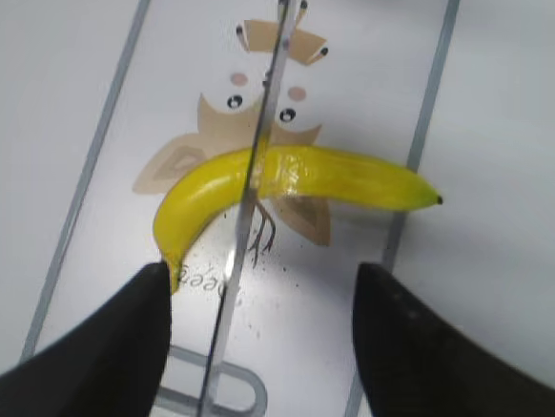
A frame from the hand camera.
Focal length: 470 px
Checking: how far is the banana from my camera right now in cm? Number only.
28
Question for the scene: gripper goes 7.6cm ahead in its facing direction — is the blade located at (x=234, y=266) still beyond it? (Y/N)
Y.
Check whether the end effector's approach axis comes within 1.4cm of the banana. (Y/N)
N.
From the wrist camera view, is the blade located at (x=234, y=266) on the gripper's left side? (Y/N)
Y.
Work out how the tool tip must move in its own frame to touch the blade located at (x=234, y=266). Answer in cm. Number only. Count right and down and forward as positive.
[-2, 9, 17]
